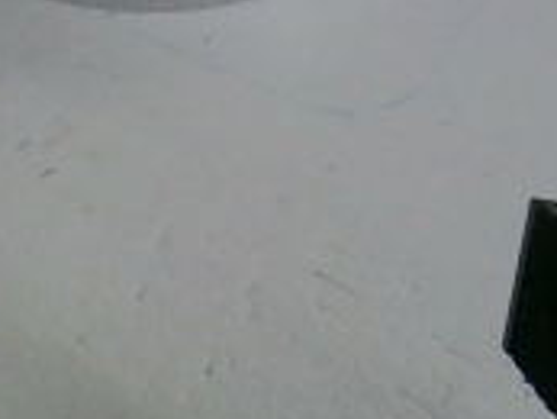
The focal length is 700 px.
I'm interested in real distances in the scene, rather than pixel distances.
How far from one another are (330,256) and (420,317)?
28 millimetres

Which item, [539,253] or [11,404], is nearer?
[539,253]

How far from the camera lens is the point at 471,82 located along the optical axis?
0.842 feet

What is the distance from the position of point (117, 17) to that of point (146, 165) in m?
0.081

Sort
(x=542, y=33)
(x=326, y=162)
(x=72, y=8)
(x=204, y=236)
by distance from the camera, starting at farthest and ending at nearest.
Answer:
(x=542, y=33) > (x=72, y=8) > (x=326, y=162) > (x=204, y=236)

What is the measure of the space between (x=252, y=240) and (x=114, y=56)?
0.094m

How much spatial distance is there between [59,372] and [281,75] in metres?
0.134

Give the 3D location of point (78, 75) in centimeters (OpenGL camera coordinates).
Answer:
(-6.7, 4.4, -23.1)

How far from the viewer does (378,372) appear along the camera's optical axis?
0.542ft

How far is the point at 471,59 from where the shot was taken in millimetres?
267

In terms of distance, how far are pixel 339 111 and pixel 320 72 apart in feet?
0.072

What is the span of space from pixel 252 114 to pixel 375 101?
1.66 inches

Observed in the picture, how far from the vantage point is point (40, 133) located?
0.683 ft

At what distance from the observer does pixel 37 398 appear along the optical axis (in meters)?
0.146

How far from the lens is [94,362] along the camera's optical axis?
0.155m

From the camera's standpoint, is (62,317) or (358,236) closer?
(62,317)

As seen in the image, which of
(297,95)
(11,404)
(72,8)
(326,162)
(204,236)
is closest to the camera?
(11,404)

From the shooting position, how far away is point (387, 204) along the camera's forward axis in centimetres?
20.7

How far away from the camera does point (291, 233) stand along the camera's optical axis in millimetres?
193

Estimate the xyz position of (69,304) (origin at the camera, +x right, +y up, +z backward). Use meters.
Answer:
(-0.051, -0.023, -0.165)

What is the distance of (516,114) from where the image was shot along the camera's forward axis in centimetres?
24.6

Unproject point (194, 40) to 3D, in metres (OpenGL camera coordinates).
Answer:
(-0.031, 0.060, -0.254)

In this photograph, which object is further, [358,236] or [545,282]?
[358,236]
